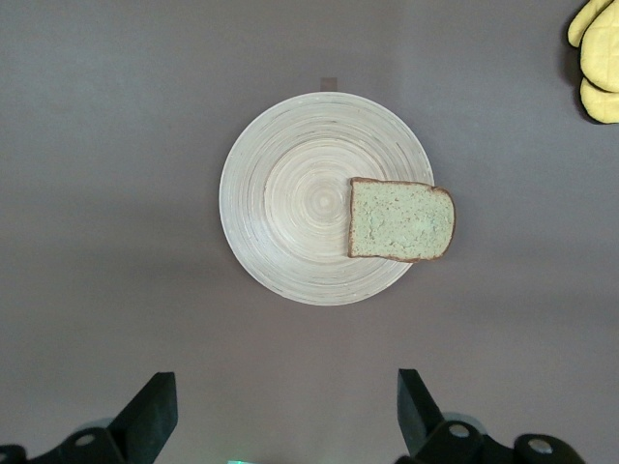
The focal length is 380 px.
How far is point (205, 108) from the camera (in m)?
0.54
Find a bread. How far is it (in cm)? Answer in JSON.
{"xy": [402, 221], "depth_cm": 51.8}
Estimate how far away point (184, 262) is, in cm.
58.6
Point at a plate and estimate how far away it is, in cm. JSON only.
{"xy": [295, 159], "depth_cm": 54.2}
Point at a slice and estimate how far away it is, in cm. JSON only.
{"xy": [601, 39], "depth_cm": 48.5}
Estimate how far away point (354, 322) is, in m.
0.61
